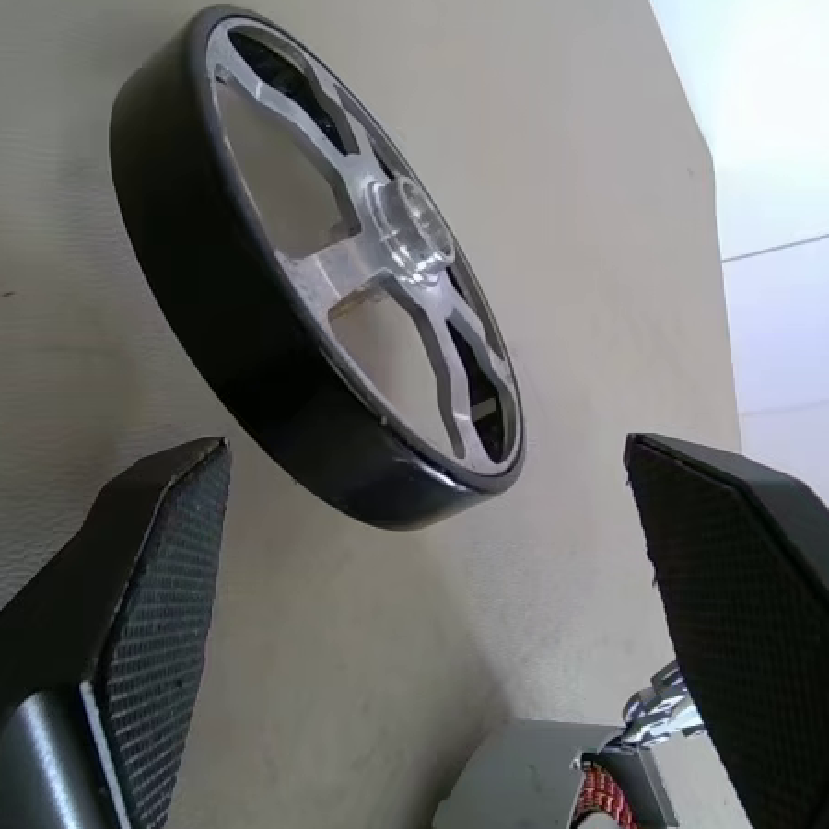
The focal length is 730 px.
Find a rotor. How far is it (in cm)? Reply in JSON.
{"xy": [321, 262], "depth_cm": 12.0}
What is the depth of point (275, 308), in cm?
9.2
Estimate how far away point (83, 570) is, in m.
0.069
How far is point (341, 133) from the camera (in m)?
0.144
